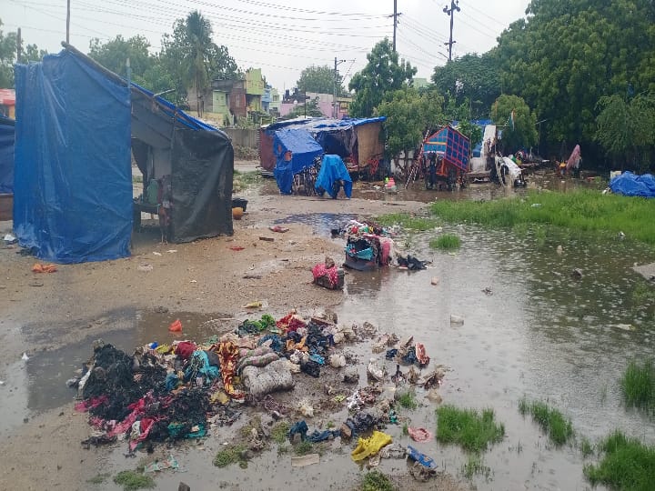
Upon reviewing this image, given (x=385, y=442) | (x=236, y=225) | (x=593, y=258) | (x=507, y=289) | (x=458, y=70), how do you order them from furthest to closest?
(x=458, y=70), (x=236, y=225), (x=593, y=258), (x=507, y=289), (x=385, y=442)

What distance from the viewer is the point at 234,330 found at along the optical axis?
693 centimetres

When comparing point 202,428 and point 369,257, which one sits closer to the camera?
point 202,428

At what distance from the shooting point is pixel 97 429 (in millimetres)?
4711

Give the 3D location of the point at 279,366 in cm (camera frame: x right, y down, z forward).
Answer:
(-47, 120, 557)

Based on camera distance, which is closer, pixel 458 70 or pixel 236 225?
pixel 236 225

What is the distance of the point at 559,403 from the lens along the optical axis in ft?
17.7

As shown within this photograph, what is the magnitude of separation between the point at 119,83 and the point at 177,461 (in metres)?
7.48

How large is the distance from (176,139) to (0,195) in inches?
222

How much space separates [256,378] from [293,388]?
0.41m

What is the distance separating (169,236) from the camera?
11242 millimetres

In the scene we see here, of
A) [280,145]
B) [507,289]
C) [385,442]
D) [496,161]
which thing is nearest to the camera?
[385,442]

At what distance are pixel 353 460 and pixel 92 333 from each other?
12.9 ft

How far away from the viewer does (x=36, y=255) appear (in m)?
9.95

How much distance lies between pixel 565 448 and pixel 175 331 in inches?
177

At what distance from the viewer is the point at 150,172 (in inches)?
520

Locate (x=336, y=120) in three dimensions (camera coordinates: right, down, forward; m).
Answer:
(0.40, -5.80, 26.08)

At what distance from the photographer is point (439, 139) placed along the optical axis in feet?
73.4

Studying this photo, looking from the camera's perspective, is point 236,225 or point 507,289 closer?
point 507,289

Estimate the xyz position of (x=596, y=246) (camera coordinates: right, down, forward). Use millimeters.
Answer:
(5835, 30, 12203)

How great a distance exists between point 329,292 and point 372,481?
475 centimetres

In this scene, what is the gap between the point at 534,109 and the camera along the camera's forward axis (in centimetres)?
2955

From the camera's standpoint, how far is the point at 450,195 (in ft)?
69.7
